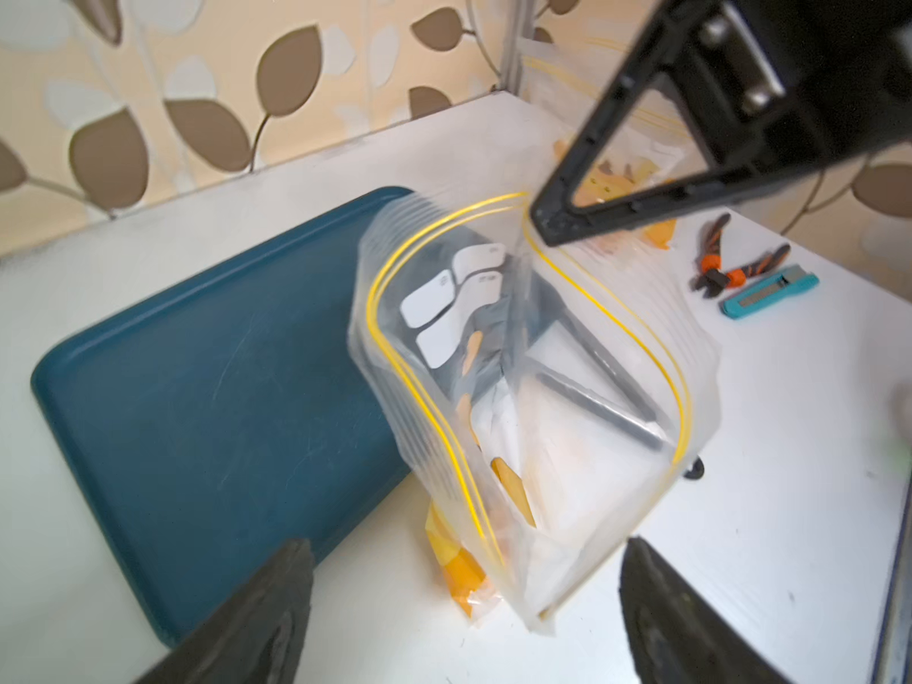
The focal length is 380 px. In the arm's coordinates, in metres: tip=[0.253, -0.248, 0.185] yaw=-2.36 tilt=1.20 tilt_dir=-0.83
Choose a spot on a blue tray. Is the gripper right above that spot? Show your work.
Blue tray: at (207, 402)
Spot straight below the gripper: (437, 641)
Error right in the picture: about -0.179 m
Error up in the picture: about 0.134 m
Picture right, in the arm's axes = (cos(yaw), sin(yaw)) = (cos(-2.36), sin(-2.36)) = (-0.710, -0.704)
Picture up, in the arm's axes = (-sin(yaw), cos(yaw)) = (0.704, -0.710)
Move = error right * picture right + error up * picture up = -0.179 * (-0.710, -0.704) + 0.134 * (0.704, -0.710) = (0.221, 0.031) m
Goal = tip + move = (0.253, -0.248) + (0.221, 0.031) = (0.474, -0.217) m
Length of the move = sqrt(0.221^2 + 0.031^2) = 0.223 m
Lined up (within 0.02 m)? 0.223 >= 0.02, so no
